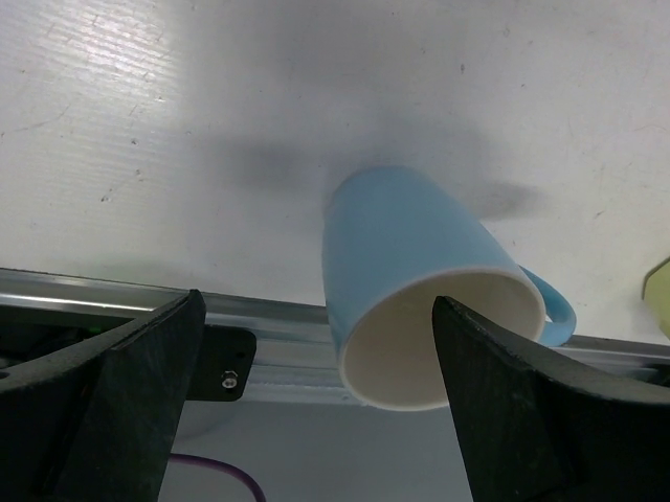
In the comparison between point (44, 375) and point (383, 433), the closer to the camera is point (44, 375).
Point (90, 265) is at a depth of 23.0 cm.
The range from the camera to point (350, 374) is 16.0 cm.
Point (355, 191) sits 20.4 cm from the camera.
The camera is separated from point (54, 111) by 17.9 cm.
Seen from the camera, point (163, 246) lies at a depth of 23.1 cm.
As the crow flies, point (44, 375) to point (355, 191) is 15.4 cm.
